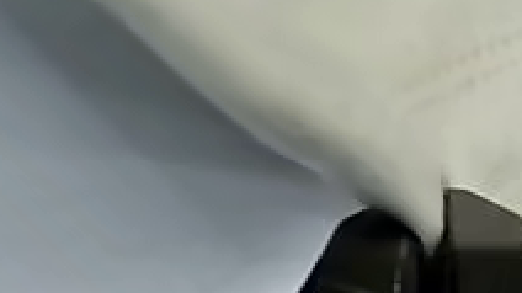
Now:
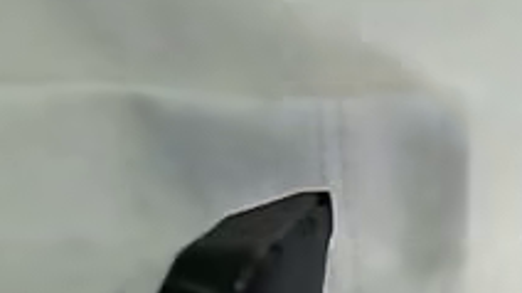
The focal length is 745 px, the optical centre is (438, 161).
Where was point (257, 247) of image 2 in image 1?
on the gripper
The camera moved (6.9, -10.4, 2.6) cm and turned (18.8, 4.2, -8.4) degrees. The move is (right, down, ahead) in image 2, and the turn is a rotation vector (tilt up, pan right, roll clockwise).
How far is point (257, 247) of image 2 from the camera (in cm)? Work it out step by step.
Match in image 1: it moves with the camera, so can't triangulate
Depth by eye ≈ 7.9 cm
